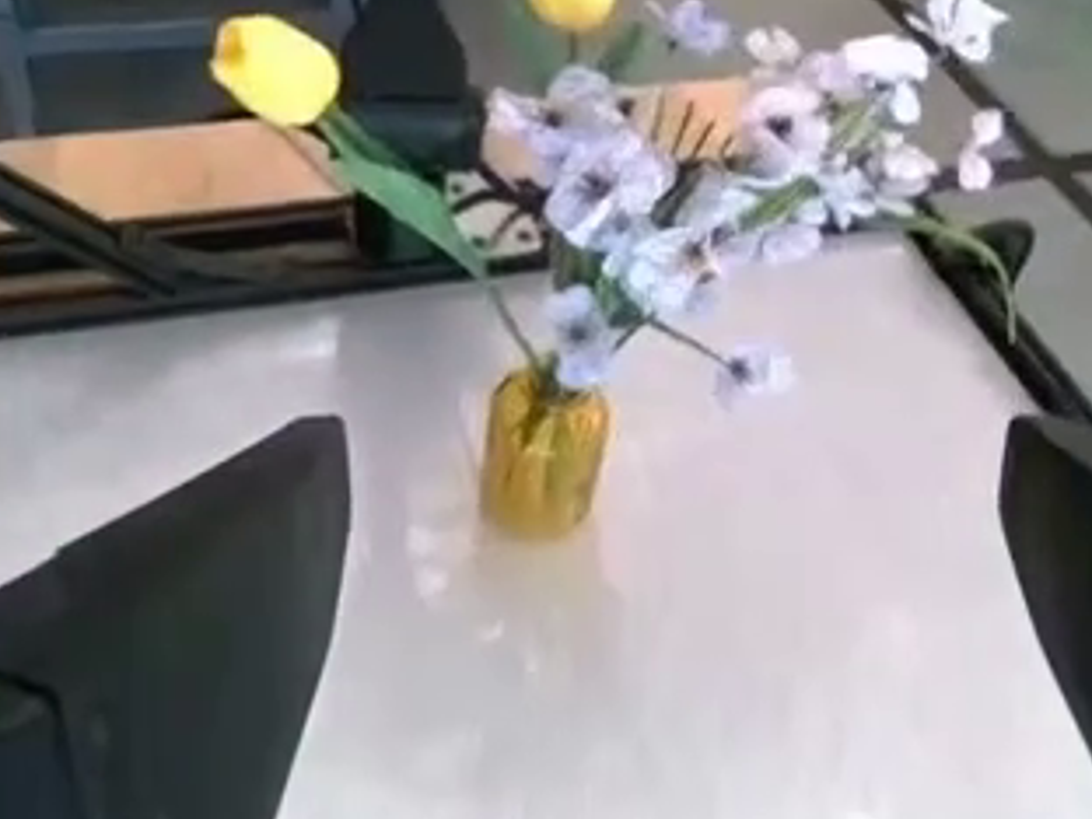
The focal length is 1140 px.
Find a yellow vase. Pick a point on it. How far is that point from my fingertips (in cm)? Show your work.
Where the fingertips would meet: pixel (672, 482), depth ~ 10.9 cm
Yellow vase: pixel (547, 453), depth ~ 55.2 cm
Ahead = object depth - fingertip depth = 55.2 - 10.9 = 44.3 cm
Right of the fingertips ~ -1.7 cm
Down from the fingertips ~ 6.1 cm
Straight-line distance = sqrt(ahead**2 + right**2 + down**2) = sqrt(44.3**2 + (-1.7)**2 + 6.1**2) = 44.8 cm
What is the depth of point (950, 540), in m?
0.630
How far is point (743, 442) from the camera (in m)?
0.662
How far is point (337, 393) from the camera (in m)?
0.652
